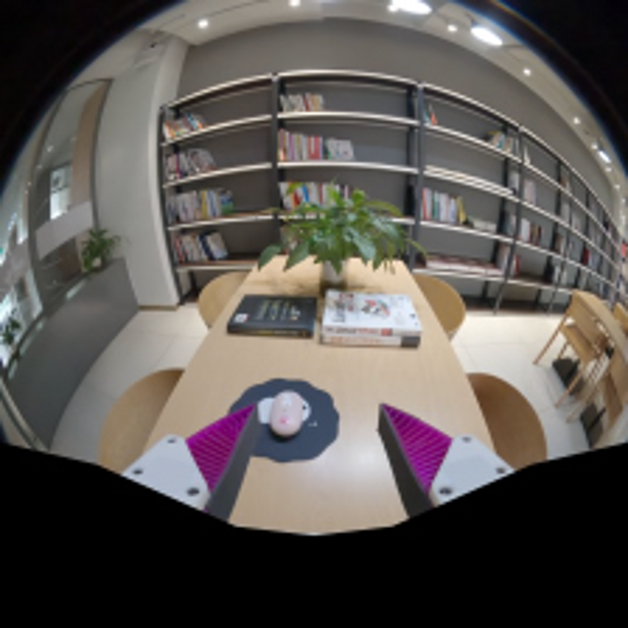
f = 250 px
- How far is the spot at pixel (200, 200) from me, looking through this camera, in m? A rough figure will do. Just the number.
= 1.86
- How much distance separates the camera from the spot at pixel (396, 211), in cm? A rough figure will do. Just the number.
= 74
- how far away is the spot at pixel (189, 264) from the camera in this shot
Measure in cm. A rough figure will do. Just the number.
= 215
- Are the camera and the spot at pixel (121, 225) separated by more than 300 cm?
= No
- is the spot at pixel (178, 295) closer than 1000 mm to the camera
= No
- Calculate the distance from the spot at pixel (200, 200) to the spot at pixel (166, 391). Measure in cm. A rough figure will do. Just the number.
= 188
